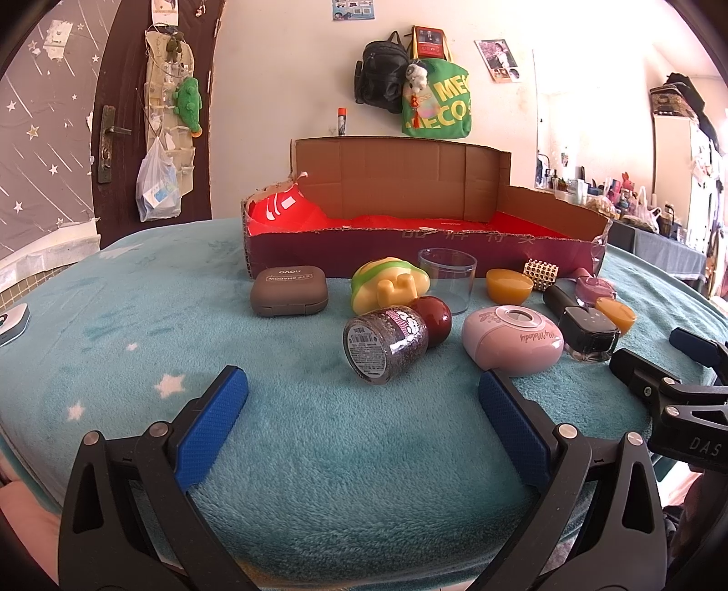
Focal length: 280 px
> How far does the yellow-green toy @ (388,288) lie from the point of view of this shot in m? Just the number.
0.146
> For this photo, is the spot at (418,394) or the cardboard box @ (364,254) closer to the camera?
spot at (418,394)
> the grey case @ (288,296) further than 0.3 m from cam
Write 1 for yes and 0 for no.
0
> Depth to the glitter jar @ (387,343), please. (in m) Just the number.
0.104
> What's the depth of the dark red ball @ (434,313) in this frame in m? Just the number.
0.129
> Straight-line distance, the spot at (368,187) to the spot at (199,156) in m? Just the number.
1.149
